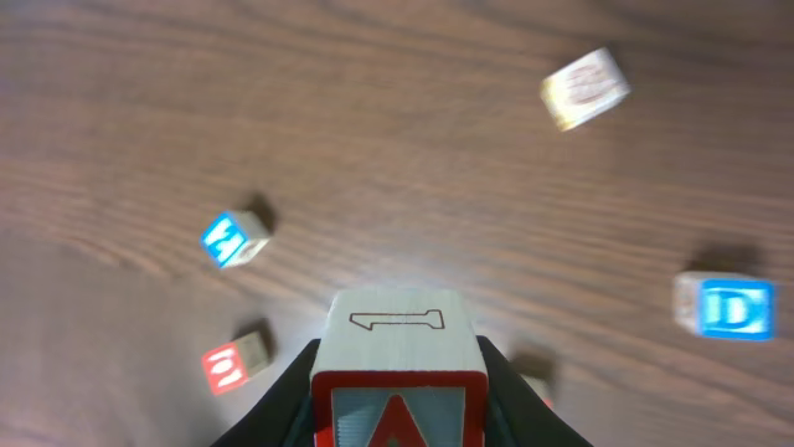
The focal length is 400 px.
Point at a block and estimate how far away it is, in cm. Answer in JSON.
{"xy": [723, 302], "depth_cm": 20.3}
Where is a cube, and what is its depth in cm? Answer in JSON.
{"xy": [236, 237], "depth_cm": 28.7}
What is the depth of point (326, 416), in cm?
7.0
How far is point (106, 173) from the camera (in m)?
0.36
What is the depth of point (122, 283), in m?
0.36
